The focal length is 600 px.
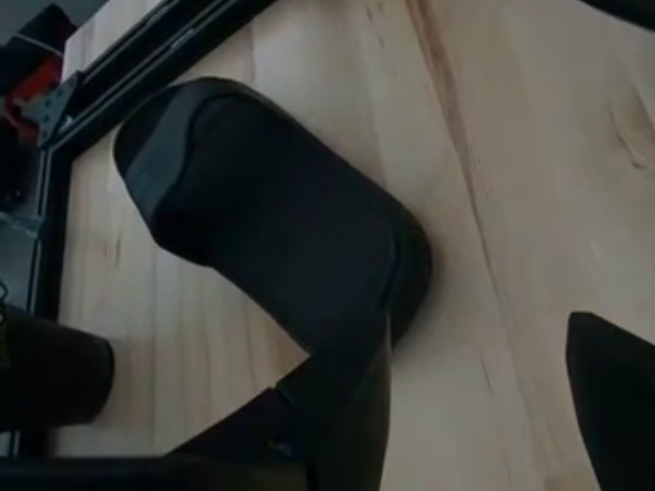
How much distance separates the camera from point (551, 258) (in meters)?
0.255

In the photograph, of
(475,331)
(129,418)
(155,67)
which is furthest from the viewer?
(155,67)

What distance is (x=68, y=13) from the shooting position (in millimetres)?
2498

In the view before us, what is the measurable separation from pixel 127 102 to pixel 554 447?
45.5 centimetres

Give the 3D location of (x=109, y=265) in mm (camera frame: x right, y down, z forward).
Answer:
(-169, 16, 504)

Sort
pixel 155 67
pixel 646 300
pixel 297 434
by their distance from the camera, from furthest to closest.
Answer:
pixel 155 67
pixel 646 300
pixel 297 434

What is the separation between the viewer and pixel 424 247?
28.1cm

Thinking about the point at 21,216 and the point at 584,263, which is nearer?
the point at 584,263

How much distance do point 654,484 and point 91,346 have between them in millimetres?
437

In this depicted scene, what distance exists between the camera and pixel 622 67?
0.257 meters

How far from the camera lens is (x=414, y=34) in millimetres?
351

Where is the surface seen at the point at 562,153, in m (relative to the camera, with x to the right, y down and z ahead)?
(0.109, -0.043, 0.265)

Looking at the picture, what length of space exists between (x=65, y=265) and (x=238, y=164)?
27.7 centimetres

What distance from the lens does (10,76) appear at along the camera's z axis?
99.43 inches

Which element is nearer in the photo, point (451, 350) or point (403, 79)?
point (451, 350)

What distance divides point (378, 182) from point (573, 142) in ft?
0.370

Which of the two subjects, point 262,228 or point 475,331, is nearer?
point 475,331

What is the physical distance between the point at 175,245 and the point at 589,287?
0.748ft

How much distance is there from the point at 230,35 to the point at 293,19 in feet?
0.231

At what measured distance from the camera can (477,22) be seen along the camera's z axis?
1.057 feet

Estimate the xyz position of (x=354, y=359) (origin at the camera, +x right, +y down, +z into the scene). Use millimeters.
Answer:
(4, 16, 84)

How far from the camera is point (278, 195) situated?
0.337 metres

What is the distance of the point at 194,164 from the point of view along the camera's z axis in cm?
34.5
